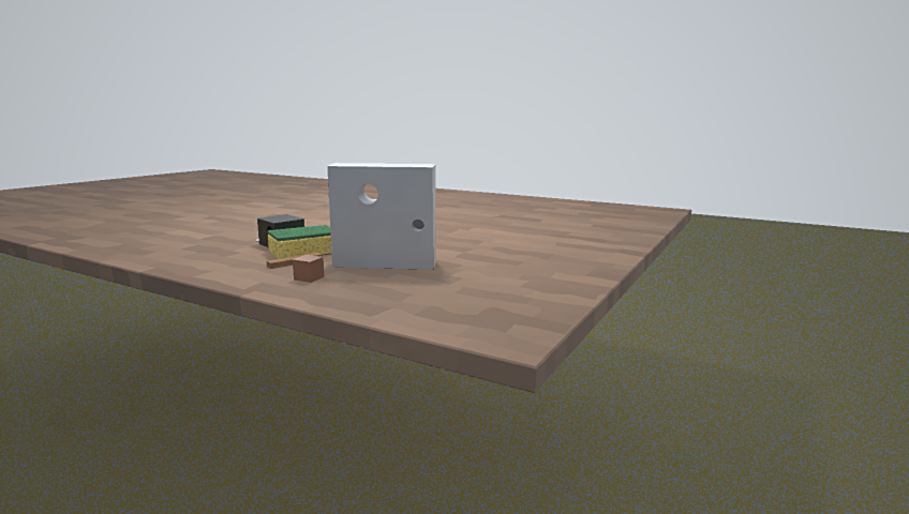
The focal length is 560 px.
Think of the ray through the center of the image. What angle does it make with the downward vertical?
~75°.
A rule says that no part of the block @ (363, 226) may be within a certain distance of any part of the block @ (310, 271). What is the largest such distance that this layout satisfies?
~5.1 cm.
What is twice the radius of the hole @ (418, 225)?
~2.0 cm.
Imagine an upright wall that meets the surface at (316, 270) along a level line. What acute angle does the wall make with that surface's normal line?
~90°.
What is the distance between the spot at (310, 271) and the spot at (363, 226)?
~11.8 cm.
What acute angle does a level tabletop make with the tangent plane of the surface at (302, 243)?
~89°.
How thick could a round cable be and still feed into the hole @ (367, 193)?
~3.2 cm.
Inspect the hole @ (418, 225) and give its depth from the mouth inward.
~1.9 cm.
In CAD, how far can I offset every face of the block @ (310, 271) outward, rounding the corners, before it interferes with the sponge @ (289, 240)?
~10.4 cm.
